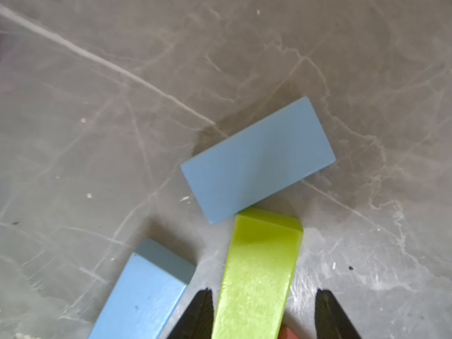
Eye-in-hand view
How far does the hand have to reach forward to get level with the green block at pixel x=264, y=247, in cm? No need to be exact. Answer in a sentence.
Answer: The forward distance from the fingertips along the gripper's pointing direction to the green block at pixel x=264, y=247 is 2 centimetres.
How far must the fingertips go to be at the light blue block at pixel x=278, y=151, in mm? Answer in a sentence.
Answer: Measured from the fingertips, the light blue block at pixel x=278, y=151 is 55 millimetres away.
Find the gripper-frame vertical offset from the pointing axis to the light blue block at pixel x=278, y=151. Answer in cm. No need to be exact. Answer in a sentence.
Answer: The up/down move of the end effector in its own frame that lines it up with the light blue block at pixel x=278, y=151 is 4 centimetres up.
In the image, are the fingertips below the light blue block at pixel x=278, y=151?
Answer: Yes.
